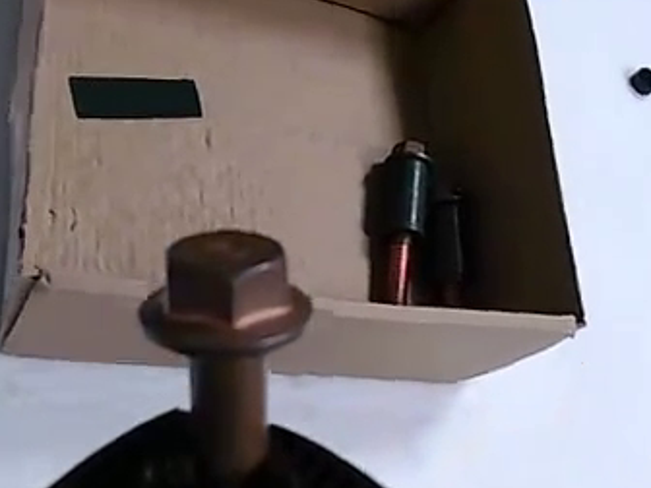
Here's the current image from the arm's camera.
<question>The spot at pixel (90, 26) closer than 20cm to the lens?</question>
<answer>No.</answer>
<question>Compute the depth of the copper-coloured bolt at (227, 303) in camera coordinates. Tell me briefly.</question>
<answer>Roughly 10.3cm from the viewpoint.</answer>
<question>How far is the copper-coloured bolt at (227, 303) located from the spot at pixel (12, 289)? Tell me briefly.</question>
<answer>Estimated: 15.8cm.</answer>
<question>Who is nearer to the camera, the spot at pixel (316, 303) or the spot at pixel (55, 33)? Tell me briefly.</question>
<answer>The spot at pixel (316, 303), by the look of it.</answer>
<question>Is the spot at pixel (312, 200) in excess of 30cm from the lens?</question>
<answer>Yes.</answer>
<question>the spot at pixel (53, 88) further than 50cm from cam</question>
<answer>No.</answer>
<question>What's the z-distance of the spot at pixel (12, 289) from the camera? Tell me briefly.</question>
<answer>That's 24.1cm.</answer>
<question>At what distance from the camera does the spot at pixel (520, 405) appear? Tell me briefly.</question>
<answer>The camera is 36.6cm from the spot at pixel (520, 405).</answer>
